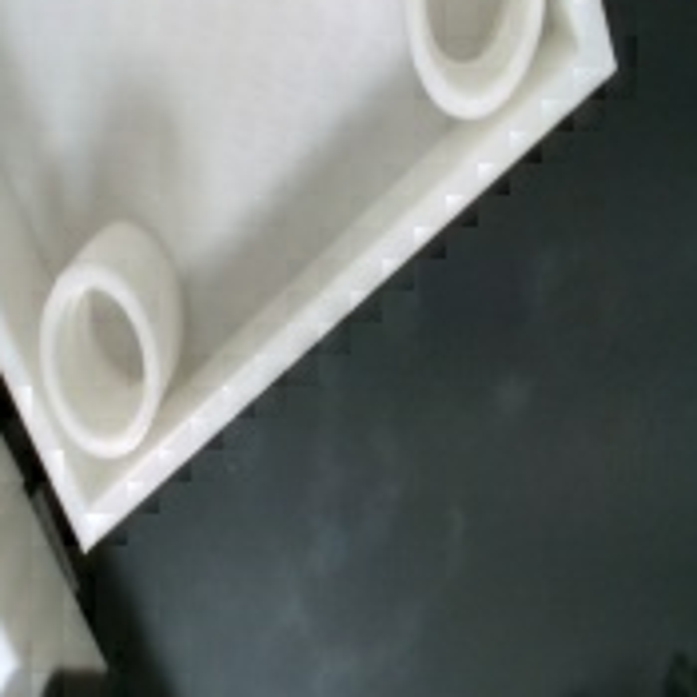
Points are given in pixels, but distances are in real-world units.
The Euclidean distance from point 300,515 to point 539,121 measures eleven centimetres.
The camera is separated from point 1,416 by twenty-one centimetres.
Looking at point 539,121 and point 491,519, the one further back is point 491,519.
The camera is separated from point 511,45 by sixteen centimetres.
Measured from the camera, point 300,515 is twenty-one centimetres away.
The depth of point 201,57 is eighteen centimetres.
The z-distance from the camera to point 388,408 is twenty centimetres.
The segment joining point 388,408 and point 511,45 has a length of eight centimetres.
